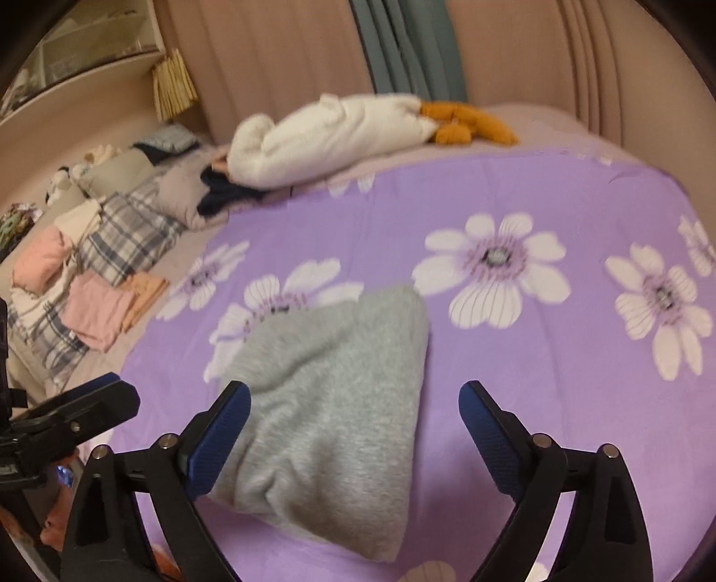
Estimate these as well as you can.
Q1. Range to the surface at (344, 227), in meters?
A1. approximately 0.519 m

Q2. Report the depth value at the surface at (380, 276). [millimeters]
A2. approximately 392 mm

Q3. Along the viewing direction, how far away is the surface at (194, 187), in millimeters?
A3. approximately 785 mm

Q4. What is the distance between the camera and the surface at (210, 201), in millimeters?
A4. approximately 706 mm

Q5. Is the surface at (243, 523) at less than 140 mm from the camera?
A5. no

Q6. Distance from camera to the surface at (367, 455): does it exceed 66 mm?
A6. yes

